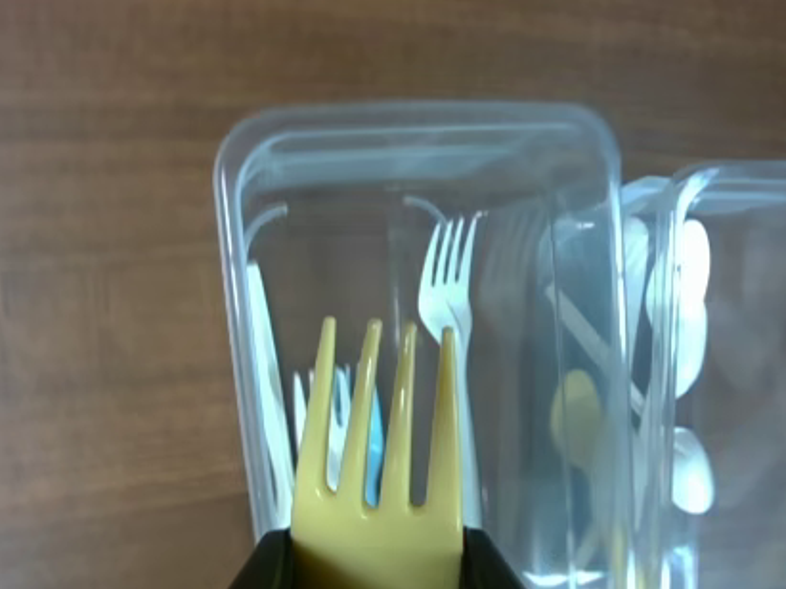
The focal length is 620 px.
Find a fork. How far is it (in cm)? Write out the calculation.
Pixel: (375, 553)
Opposite edges: (295, 501), (459, 501)
Apparent span = 459 − 295 = 164 px
Physical span ≈ 2.4 cm
Depth = focal length × physical span / apparent span = 620 × 2.4 / 164 = 9.1 cm
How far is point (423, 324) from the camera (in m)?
0.29
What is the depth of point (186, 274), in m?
0.26
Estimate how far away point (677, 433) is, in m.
0.35
